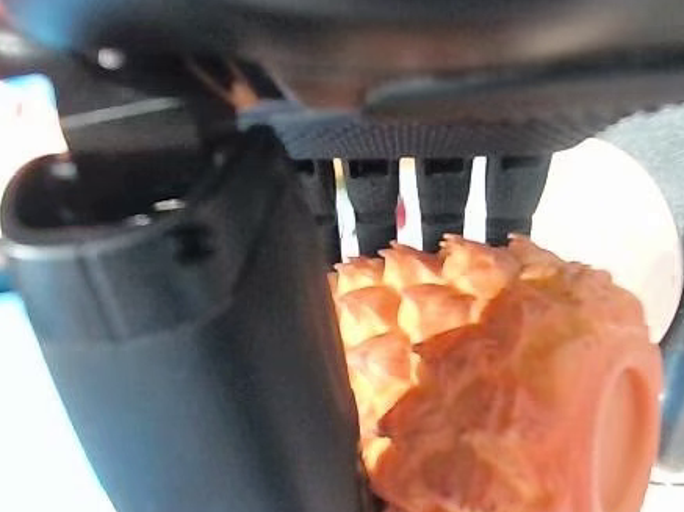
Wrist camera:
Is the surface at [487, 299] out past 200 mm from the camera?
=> no
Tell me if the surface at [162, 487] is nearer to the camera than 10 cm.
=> yes
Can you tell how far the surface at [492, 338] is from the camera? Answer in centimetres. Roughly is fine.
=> Looks like 9 cm.
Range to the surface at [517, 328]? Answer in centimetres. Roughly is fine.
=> The camera is 9 cm from the surface at [517, 328].
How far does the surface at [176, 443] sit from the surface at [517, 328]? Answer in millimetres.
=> About 64 mm apart.
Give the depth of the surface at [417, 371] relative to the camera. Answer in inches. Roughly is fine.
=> Maybe 4 in.
